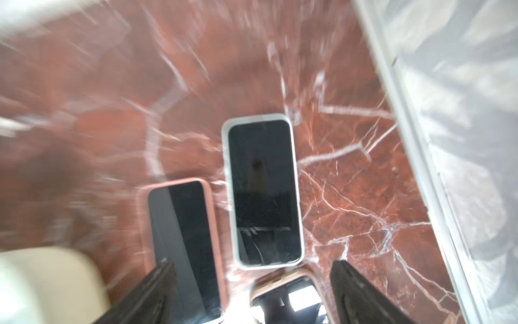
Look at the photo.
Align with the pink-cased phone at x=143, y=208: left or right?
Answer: Confirmed: left.
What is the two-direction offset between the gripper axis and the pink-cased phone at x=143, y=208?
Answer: Go 12.7cm left and 4.8cm down.
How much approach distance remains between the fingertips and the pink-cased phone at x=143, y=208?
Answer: Approximately 10.1cm.
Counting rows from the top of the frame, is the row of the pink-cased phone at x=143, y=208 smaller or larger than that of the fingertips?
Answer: The row number is smaller for the pink-cased phone at x=143, y=208.
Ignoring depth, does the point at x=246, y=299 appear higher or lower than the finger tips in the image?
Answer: The point at x=246, y=299 is lower in the image.
